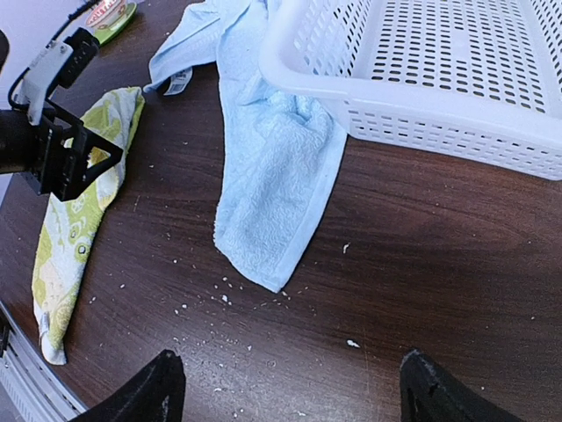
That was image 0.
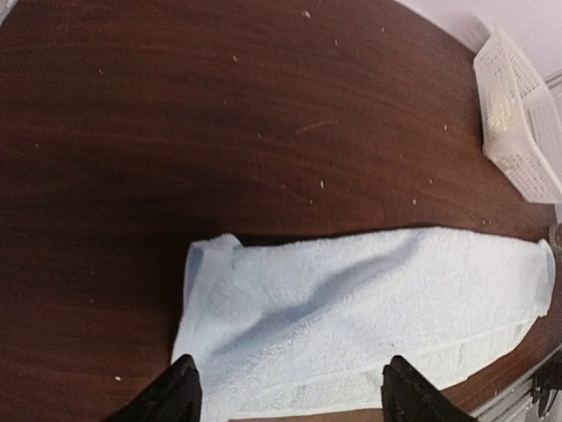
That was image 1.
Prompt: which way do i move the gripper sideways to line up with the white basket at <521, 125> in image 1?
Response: Right.

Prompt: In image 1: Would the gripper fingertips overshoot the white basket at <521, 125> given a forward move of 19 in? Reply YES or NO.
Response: YES.

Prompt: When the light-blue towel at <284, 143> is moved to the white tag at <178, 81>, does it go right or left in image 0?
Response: Left.

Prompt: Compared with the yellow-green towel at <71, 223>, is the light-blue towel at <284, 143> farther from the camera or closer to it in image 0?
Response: Closer.

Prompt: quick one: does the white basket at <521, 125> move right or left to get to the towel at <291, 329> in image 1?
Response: Left.

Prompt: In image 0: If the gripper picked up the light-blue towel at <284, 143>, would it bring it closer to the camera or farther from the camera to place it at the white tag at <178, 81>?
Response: Farther.

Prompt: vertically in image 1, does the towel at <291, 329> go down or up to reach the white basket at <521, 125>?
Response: Up.

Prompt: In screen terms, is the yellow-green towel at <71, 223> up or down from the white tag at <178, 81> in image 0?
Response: Down.

